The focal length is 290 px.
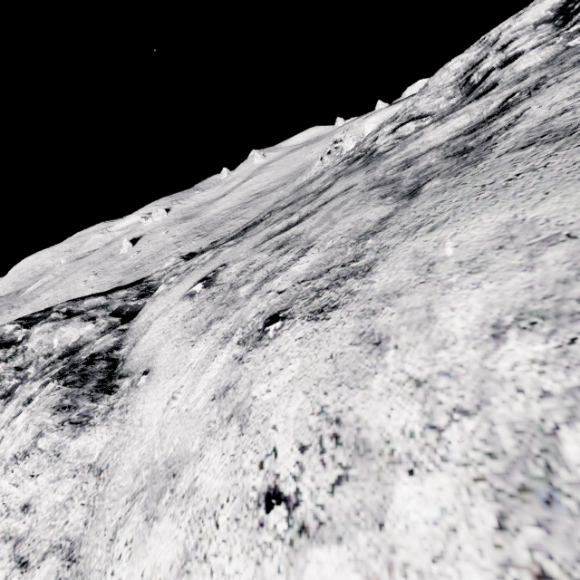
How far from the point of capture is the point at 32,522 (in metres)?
2.63

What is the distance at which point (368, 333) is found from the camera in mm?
1802

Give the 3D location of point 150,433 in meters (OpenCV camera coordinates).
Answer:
(-1.29, 1.34, 2.70)

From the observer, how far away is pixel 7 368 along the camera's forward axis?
5.62 m

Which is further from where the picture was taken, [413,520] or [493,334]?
[493,334]

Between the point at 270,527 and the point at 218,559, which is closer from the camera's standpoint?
the point at 270,527

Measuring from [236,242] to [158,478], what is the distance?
15.7 feet

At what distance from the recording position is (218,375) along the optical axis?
255cm

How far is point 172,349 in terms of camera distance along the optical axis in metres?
3.53

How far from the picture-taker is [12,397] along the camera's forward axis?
498 cm

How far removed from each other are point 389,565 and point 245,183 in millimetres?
67086

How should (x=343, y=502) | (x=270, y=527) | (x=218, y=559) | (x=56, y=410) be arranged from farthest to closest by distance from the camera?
(x=56, y=410) > (x=218, y=559) > (x=270, y=527) > (x=343, y=502)

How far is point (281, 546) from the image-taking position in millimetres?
1377

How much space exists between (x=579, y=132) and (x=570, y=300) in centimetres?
158

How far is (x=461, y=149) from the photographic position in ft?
10.6

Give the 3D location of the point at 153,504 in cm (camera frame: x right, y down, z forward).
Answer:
(-100, 157, 213)

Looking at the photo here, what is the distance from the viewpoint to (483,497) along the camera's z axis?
1058mm

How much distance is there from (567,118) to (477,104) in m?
2.88

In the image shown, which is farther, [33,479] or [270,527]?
[33,479]

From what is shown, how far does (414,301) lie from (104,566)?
2848mm

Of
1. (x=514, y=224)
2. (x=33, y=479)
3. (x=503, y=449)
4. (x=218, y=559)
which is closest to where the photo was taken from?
(x=503, y=449)

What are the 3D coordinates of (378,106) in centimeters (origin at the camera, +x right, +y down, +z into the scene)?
(2078, -4315, 6819)

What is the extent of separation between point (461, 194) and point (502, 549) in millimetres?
2148
